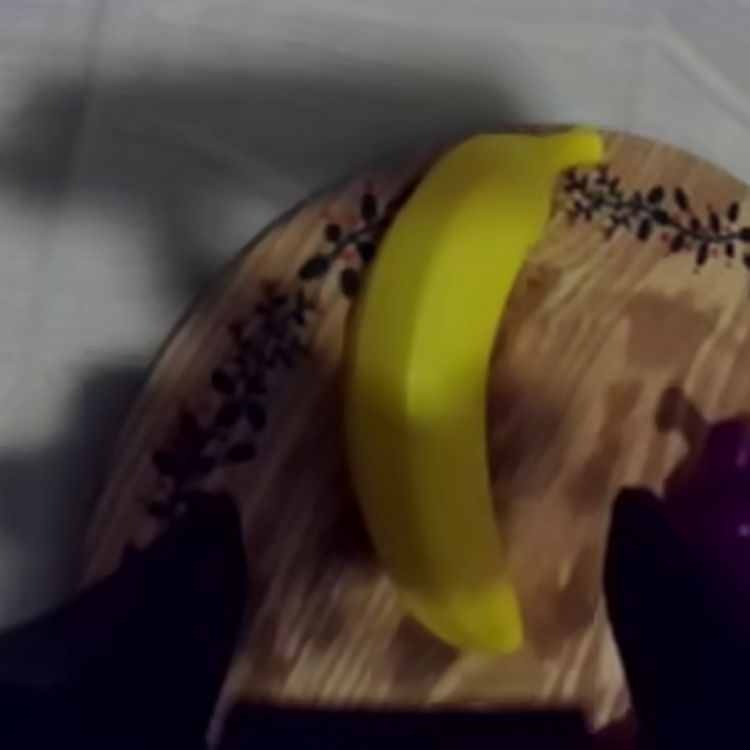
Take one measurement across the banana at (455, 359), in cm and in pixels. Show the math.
True size ≈ 12.2 cm
Opposite edges: (414, 615), (492, 135)
Size in pixels = sqrt((492 - 414)^2 + (615 - 135)^2) = 486 px
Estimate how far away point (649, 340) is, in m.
0.236
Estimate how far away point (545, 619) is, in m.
0.229
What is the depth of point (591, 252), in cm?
22.4
